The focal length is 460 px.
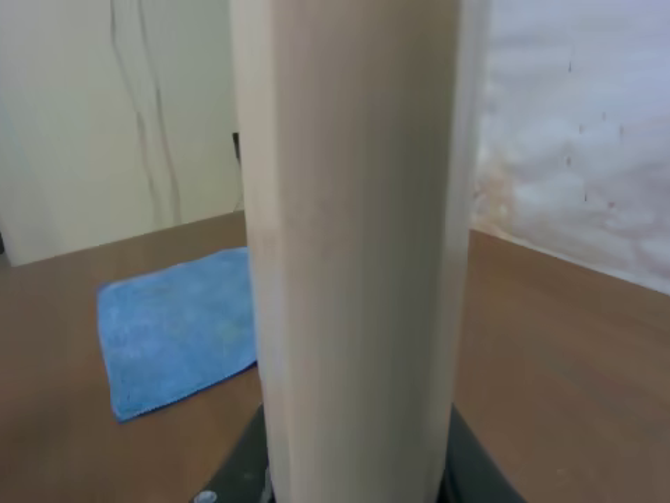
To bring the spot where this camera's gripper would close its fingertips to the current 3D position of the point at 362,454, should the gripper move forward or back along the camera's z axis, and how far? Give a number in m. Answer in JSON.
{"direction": "back", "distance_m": 0.040}

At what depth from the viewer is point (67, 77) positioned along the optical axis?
4.758 feet

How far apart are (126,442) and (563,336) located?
368 mm

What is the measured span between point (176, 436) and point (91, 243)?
1.447m

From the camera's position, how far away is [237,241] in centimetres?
73.4

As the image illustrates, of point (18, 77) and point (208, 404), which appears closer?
point (208, 404)

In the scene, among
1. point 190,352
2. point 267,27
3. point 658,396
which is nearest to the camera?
point 267,27

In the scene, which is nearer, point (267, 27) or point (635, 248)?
point (267, 27)

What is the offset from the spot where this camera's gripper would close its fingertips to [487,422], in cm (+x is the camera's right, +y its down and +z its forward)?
(10.3, 8.9, 21.7)

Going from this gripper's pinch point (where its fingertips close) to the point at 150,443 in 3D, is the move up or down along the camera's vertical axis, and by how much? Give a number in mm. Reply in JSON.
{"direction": "down", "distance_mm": 112}

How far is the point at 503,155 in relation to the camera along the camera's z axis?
57.8 cm

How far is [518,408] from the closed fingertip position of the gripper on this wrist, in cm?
27.2

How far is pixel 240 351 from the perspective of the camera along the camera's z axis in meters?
0.438

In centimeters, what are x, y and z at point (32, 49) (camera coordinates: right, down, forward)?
(-88.7, -59.4, 137.8)

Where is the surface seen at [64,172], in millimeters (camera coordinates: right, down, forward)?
(-863, -253, 1497)

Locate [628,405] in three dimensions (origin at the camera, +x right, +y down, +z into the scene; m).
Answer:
(0.207, 0.108, 0.310)

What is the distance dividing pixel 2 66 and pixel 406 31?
168.4 cm

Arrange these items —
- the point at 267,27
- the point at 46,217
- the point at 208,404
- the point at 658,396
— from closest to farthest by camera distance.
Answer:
the point at 267,27 → the point at 658,396 → the point at 208,404 → the point at 46,217

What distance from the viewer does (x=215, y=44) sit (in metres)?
1.677

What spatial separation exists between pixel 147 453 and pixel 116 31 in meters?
1.561

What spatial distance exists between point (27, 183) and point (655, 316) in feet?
5.346

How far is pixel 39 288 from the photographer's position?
66.4 centimetres

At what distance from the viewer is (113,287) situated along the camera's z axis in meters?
0.630

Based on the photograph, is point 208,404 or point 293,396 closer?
point 293,396

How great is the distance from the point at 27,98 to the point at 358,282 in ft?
5.535

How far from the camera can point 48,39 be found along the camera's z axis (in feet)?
4.591

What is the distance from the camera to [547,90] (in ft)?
1.647
